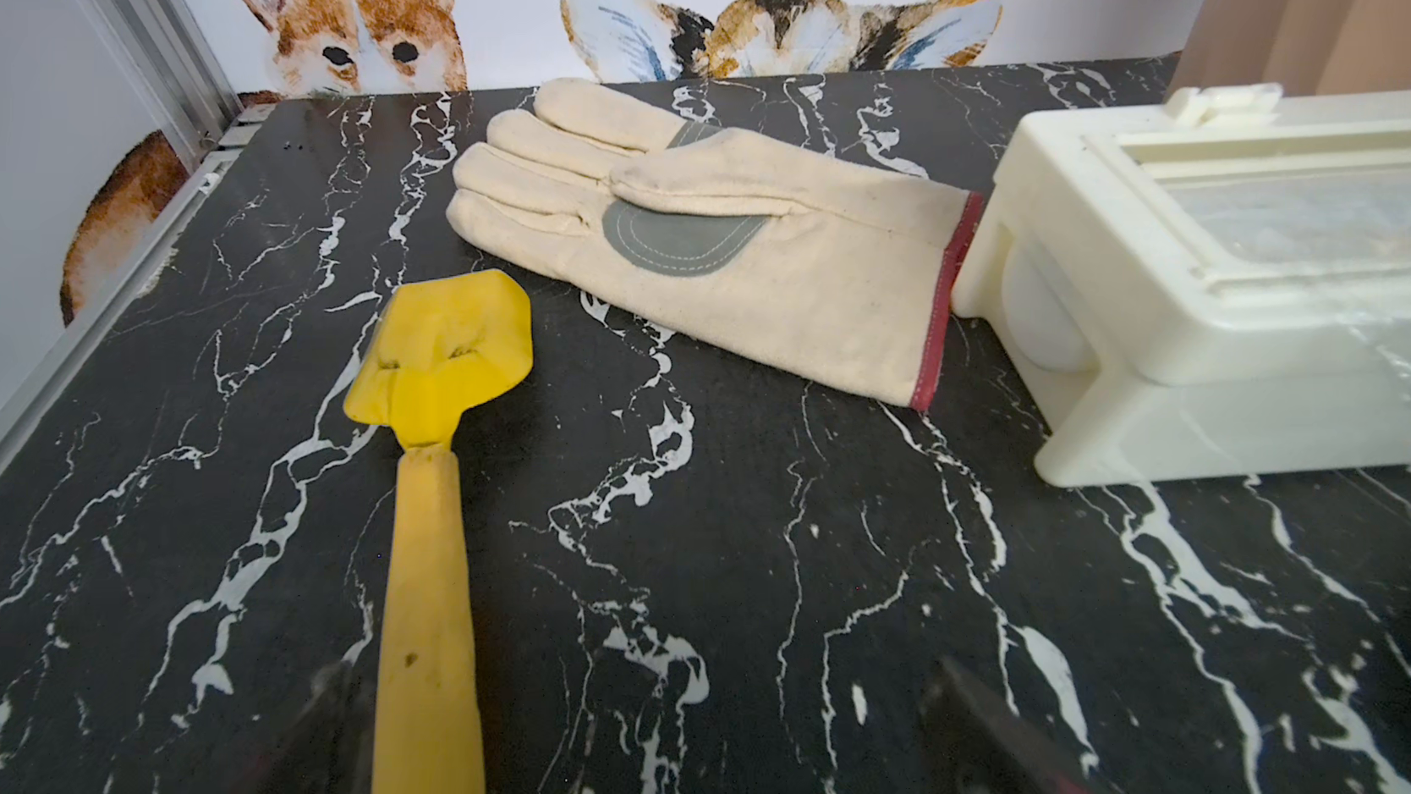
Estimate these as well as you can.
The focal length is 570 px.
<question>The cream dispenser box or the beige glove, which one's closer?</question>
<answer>The cream dispenser box.</answer>
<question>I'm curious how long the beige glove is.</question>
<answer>23.1 cm.</answer>
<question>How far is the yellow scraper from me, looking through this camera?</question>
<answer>14.6 cm.</answer>
